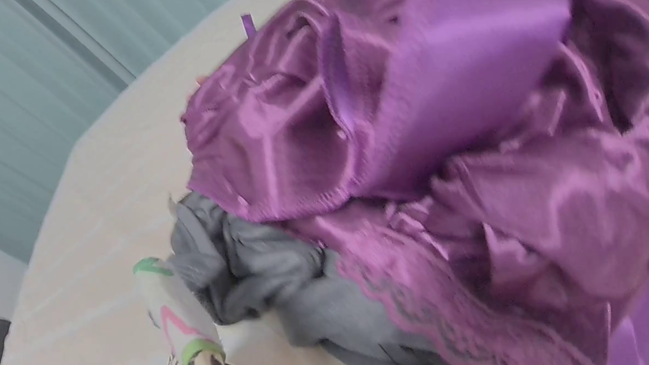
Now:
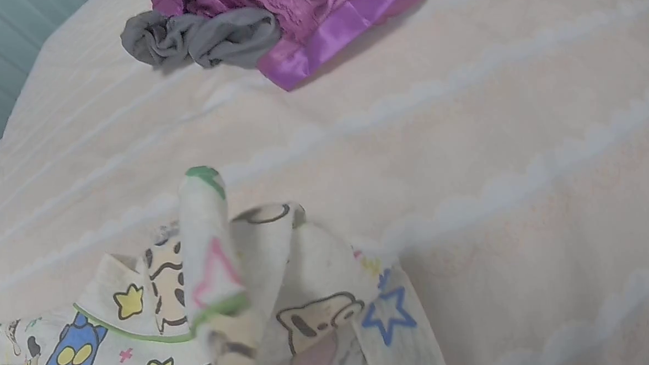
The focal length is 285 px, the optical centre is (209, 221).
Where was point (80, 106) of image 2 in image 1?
[104, 298]
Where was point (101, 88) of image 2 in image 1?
[130, 281]
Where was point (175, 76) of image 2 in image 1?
[248, 335]
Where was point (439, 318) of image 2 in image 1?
out of view
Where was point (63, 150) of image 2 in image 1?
out of view
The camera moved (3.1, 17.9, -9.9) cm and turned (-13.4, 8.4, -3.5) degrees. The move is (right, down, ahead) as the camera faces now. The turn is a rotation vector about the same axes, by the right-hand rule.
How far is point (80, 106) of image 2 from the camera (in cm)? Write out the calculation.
In image 1: (104, 298)
Lens distortion: too large to triangulate
Depth by eye ≈ 38.7 cm
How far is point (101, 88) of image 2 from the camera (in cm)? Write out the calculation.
In image 1: (130, 281)
Lens distortion: too large to triangulate
Depth by eye ≈ 36.9 cm
